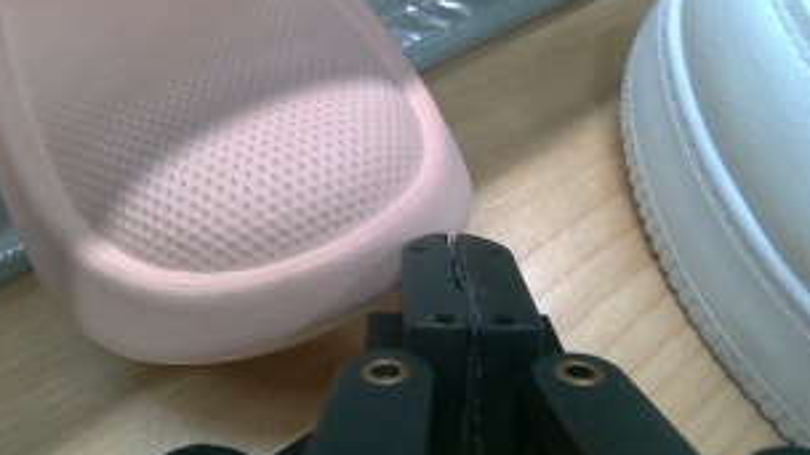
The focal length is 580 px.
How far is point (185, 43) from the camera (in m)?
0.10
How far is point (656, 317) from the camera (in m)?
0.15
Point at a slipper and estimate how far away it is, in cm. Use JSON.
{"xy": [227, 160], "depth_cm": 9.2}
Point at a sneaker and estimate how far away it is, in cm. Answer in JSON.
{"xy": [800, 110], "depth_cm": 12.0}
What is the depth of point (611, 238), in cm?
15.8
